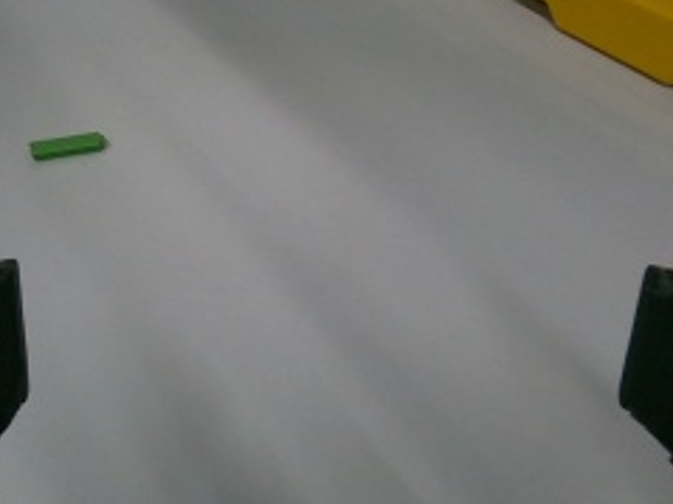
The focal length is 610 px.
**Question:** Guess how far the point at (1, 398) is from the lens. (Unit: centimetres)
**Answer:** 7.7

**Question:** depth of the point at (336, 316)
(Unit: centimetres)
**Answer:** 17.1

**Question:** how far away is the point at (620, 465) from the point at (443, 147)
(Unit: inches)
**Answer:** 4.3

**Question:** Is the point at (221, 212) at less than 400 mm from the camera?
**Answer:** yes

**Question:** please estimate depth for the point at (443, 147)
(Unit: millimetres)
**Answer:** 214

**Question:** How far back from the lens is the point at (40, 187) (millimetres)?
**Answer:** 197

